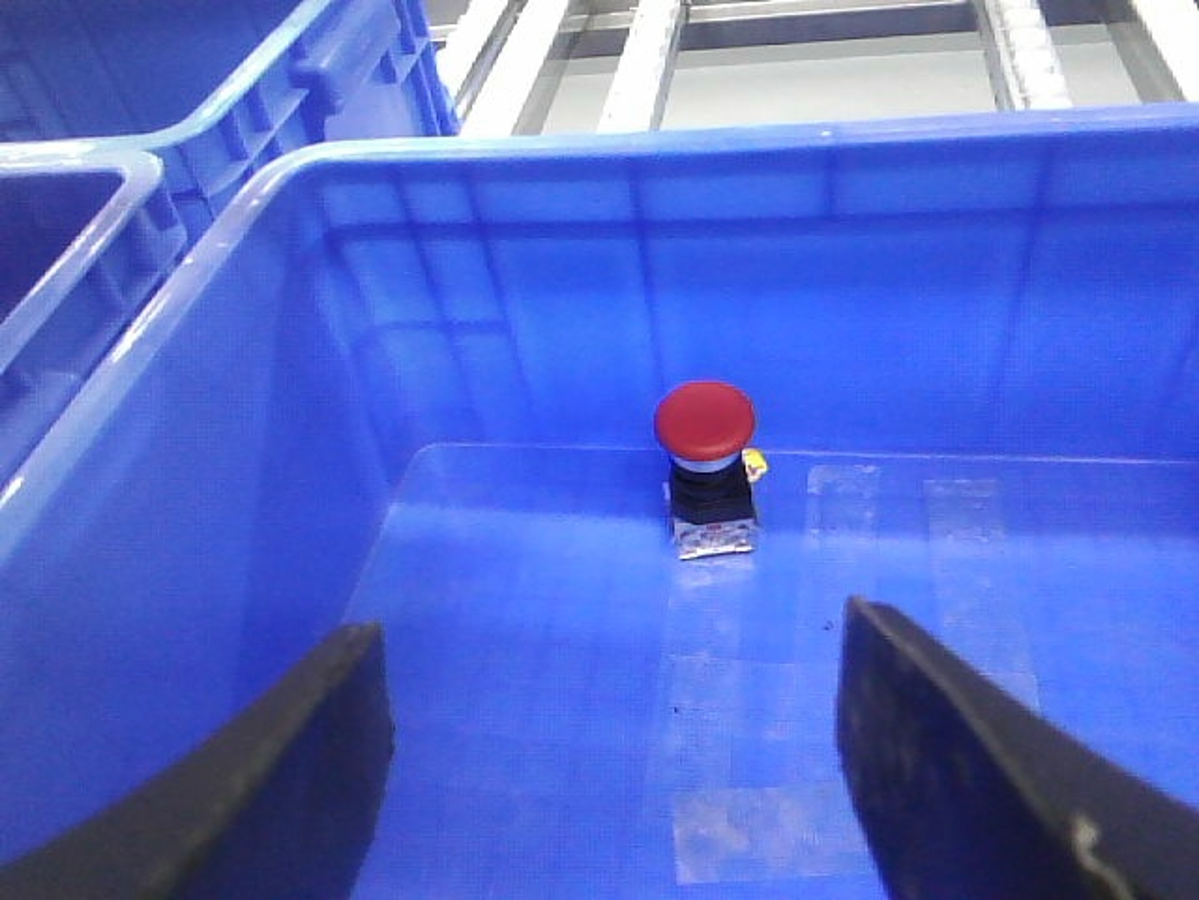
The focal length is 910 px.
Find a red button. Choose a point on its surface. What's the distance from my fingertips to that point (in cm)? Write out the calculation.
Where the fingertips would meet: at (612, 680), depth ≈ 11.7 cm
Red button: at (705, 417), depth ≈ 34.0 cm
Forward = object depth - fingertip depth = 34.0 - 11.7 = 22.3 cm
Right of the fingertips ≈ 3.6 cm
Down from the fingertips ≈ -3.7 cm
Distance = √(forward² + right² + down²) = √(22.3² + 3.6² + (-3.7)²) = 22.9 cm
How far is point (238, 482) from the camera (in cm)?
31.6
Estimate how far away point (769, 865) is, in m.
0.301
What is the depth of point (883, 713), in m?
0.101
